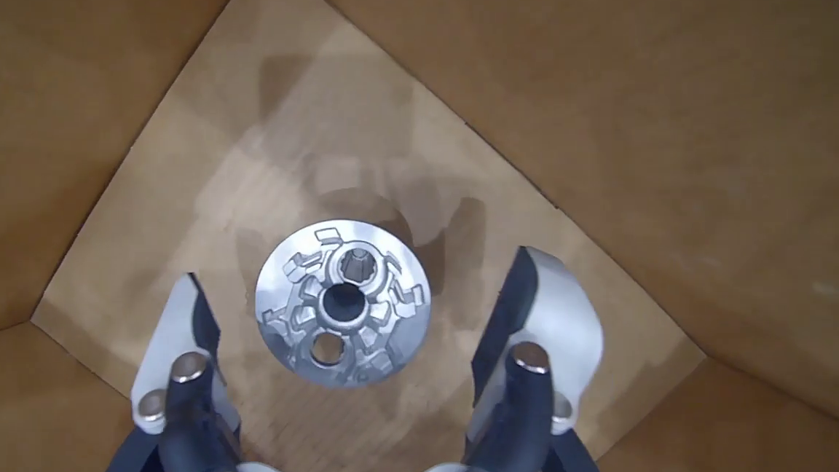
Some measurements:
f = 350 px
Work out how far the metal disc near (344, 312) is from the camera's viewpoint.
12.0 cm
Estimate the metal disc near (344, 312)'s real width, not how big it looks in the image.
6.0 cm
